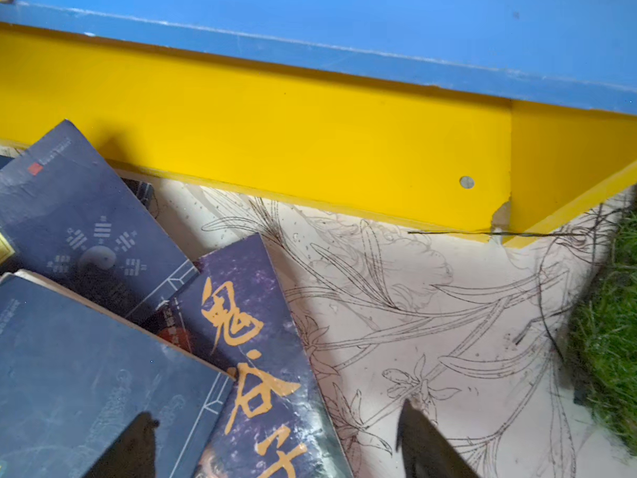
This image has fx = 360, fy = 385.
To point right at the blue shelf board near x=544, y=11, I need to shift 0.101 m right and 0.097 m up.
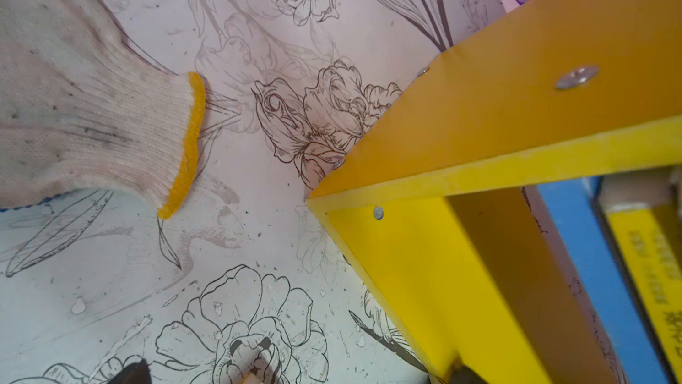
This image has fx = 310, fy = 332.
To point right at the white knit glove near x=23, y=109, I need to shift 0.122 m left and 0.063 m up.
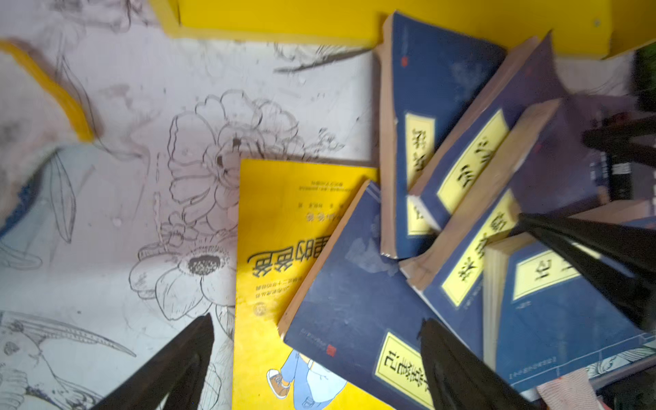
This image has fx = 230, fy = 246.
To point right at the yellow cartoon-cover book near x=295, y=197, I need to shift 0.017 m left and 0.012 m up.
